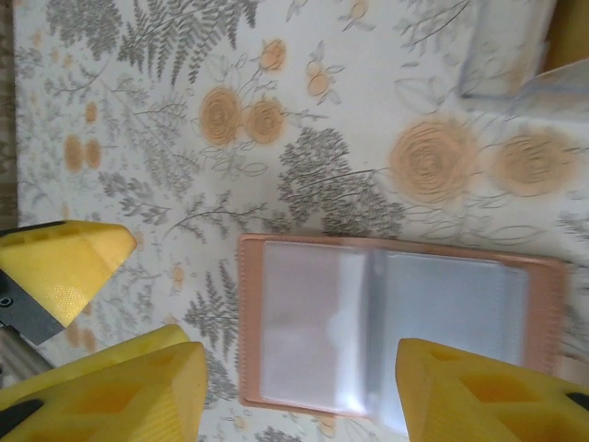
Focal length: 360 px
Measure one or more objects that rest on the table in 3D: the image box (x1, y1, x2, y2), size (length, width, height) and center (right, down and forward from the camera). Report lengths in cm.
brown leather card holder: [238, 234, 567, 414]; [16.5, 10.9, 2.6]; [4.0, 6.3, 18.6] cm

